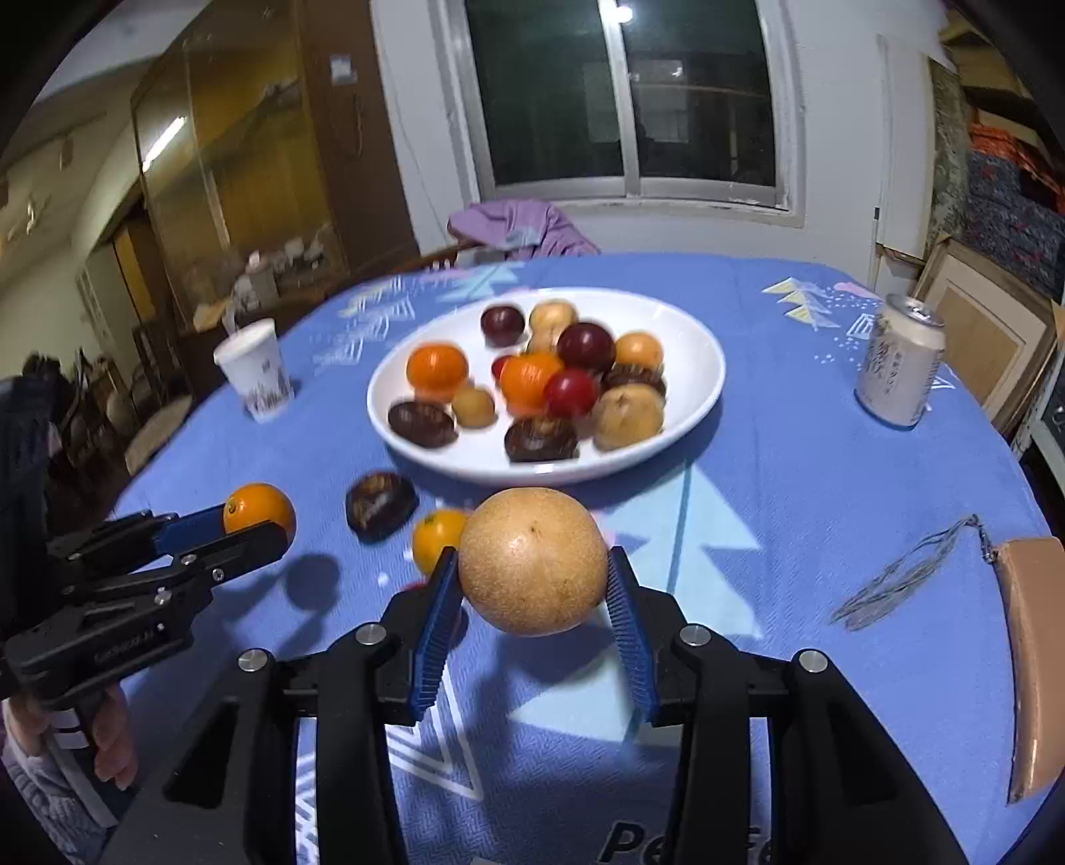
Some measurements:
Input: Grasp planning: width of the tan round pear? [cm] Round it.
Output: 4 centimeters
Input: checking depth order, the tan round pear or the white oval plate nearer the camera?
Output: the tan round pear
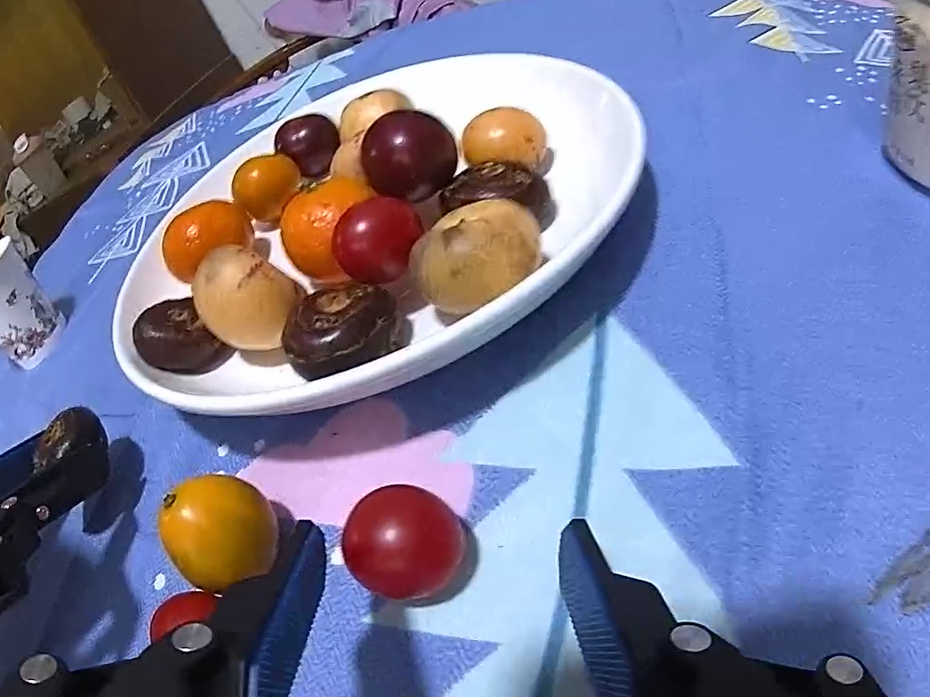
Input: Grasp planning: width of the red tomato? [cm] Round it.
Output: 3 centimeters
